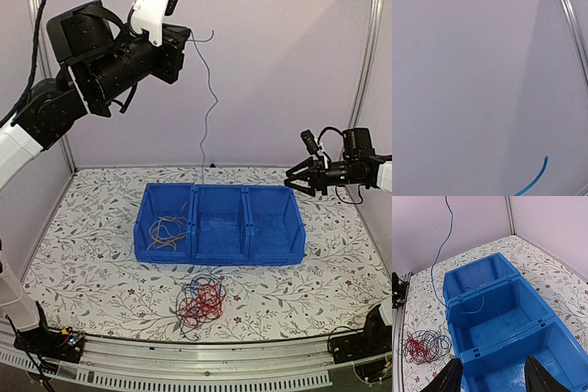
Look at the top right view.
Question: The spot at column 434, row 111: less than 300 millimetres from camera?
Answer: Nope

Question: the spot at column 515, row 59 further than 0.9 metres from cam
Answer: Nope

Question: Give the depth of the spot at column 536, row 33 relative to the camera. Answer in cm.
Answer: It's about 69.9 centimetres away.

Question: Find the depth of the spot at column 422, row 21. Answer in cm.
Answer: The spot at column 422, row 21 sits about 54.0 centimetres away.

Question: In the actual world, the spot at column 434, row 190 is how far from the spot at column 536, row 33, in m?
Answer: 0.561 metres

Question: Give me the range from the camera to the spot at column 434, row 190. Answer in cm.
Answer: The spot at column 434, row 190 sits about 57.6 centimetres away.

